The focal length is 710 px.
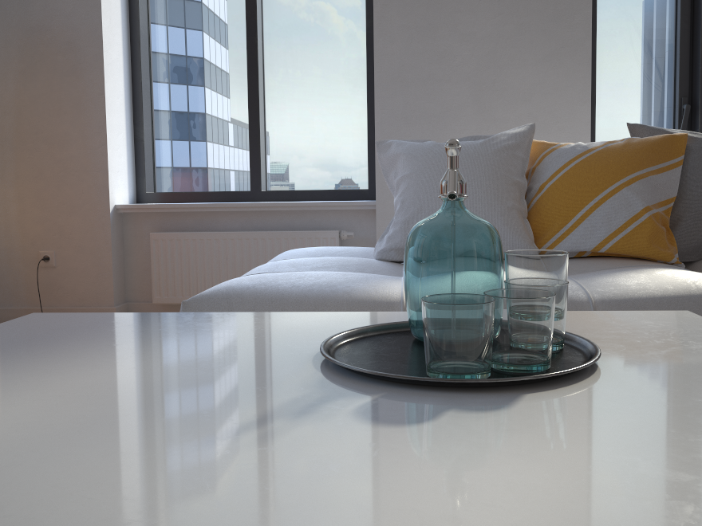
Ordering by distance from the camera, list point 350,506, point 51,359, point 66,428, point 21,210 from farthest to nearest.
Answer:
point 21,210 → point 51,359 → point 66,428 → point 350,506

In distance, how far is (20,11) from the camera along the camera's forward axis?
341 centimetres

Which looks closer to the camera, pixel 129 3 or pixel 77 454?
pixel 77 454

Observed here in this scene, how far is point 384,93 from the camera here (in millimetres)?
3306

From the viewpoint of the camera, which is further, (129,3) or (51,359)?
(129,3)

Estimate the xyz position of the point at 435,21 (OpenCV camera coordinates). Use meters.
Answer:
(0.39, -1.12, 3.25)

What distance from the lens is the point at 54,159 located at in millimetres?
3465

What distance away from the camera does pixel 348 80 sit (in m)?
3.77

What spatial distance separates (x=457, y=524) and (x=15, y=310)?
11.7 feet

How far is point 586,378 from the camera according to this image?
0.74m

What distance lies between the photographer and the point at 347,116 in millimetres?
3790

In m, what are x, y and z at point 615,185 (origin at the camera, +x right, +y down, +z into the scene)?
(0.78, -0.23, 2.08)

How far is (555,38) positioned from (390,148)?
1.30 m

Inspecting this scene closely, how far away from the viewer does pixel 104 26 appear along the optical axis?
3411 mm

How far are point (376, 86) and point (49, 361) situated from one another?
8.76ft

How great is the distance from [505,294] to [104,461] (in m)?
0.47

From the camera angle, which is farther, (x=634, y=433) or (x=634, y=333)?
(x=634, y=333)

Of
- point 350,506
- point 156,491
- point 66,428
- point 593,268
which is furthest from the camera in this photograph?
point 593,268

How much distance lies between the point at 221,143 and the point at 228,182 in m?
0.22

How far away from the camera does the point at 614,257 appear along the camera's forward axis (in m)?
2.07

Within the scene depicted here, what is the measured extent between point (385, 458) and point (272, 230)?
3.05 meters

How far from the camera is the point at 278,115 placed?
3.82 meters

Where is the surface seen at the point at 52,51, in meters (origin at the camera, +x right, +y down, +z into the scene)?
(-1.44, -1.02, 3.41)
